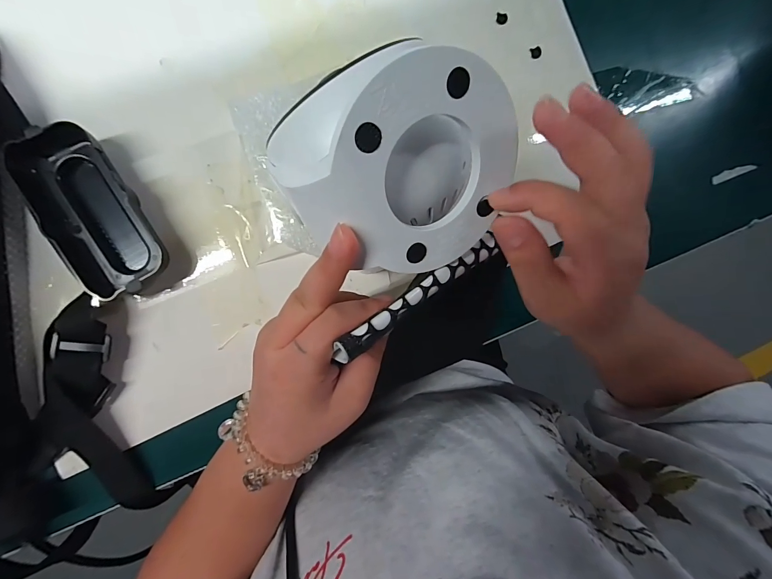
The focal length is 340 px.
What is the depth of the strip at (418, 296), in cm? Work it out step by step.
Opposite edges: (331, 358), (494, 237)
Actual size ≈ 10.4 cm
Size in pixels = √((494 − 331)² + (358 − 237)²) = 203 px
Depth = focal length × actual size ÷ size in pixels = 340 × 10.4 ÷ 203 = 17.4 cm
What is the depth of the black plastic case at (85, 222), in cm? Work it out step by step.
Opposite edges: (30, 135), (139, 289)
Actual size ≈ 12.5 cm
Size in pixels = √((139 − 30)² + (289 − 135)²) = 189 px
Depth = focal length × actual size ÷ size in pixels = 340 × 12.5 ÷ 189 = 22.5 cm
